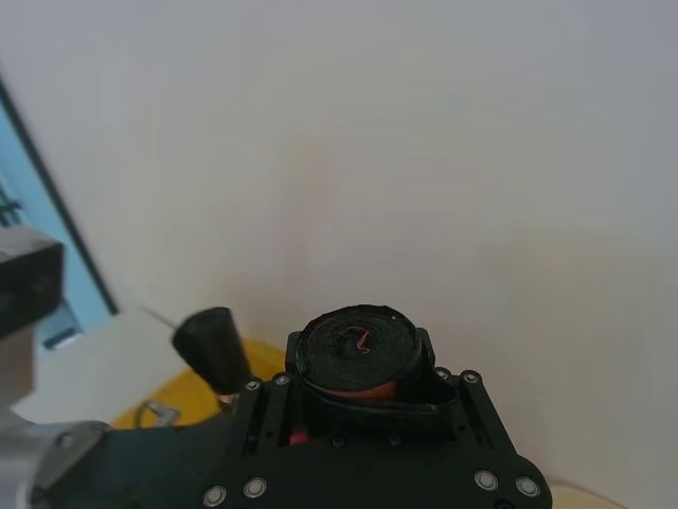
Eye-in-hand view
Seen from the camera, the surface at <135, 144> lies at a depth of 526 mm.
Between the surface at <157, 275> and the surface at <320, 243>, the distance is 424 mm.
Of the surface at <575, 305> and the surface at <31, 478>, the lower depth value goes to the surface at <31, 478>.
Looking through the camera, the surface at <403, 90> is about 255 mm away.
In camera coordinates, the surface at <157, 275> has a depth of 681 mm.
